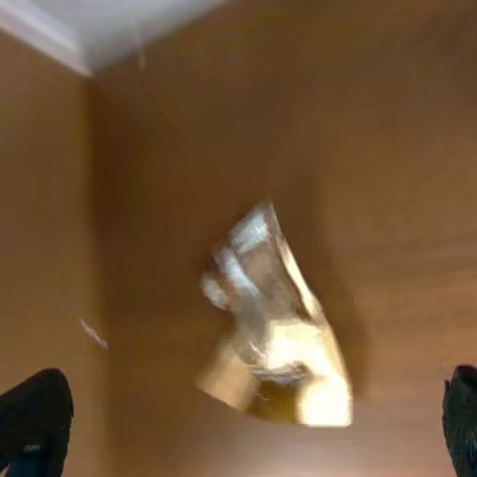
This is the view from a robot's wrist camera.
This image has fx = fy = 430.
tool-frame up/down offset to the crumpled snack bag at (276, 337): Down 0.21 m.
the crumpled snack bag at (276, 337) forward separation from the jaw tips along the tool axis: 0.28 m.
